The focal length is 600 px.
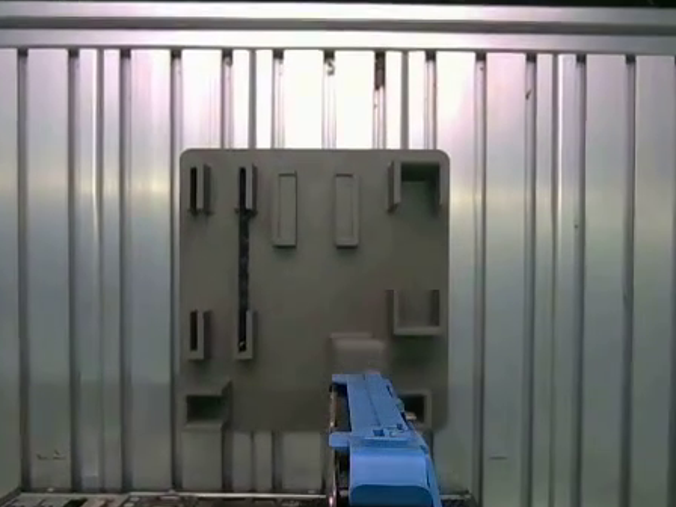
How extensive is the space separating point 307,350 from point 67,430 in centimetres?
20.1

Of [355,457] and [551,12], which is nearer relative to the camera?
[355,457]

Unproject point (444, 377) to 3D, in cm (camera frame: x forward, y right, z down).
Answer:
(46.4, 8.3, 9.8)

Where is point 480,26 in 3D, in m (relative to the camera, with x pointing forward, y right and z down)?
(0.484, 0.113, -0.179)

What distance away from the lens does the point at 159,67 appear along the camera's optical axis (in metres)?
0.479

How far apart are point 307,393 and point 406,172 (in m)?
0.184

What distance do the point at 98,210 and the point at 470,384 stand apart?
324 millimetres

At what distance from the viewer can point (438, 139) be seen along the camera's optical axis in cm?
48.0

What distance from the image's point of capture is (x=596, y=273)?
476mm

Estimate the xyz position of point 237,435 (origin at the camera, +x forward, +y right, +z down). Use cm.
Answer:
(46.4, -7.9, 14.3)

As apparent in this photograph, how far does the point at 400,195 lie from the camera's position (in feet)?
1.528

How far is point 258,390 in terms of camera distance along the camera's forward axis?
46.0 centimetres

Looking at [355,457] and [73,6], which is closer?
[355,457]

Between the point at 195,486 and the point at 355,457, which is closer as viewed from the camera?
the point at 355,457

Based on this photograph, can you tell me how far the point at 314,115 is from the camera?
47.9cm

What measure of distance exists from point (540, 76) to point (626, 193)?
0.381 feet

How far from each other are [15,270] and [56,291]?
36mm

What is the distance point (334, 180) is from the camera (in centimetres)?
46.5

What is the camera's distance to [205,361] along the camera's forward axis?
1.505ft

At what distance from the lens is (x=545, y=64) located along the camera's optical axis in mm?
483

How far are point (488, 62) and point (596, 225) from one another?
0.510 ft
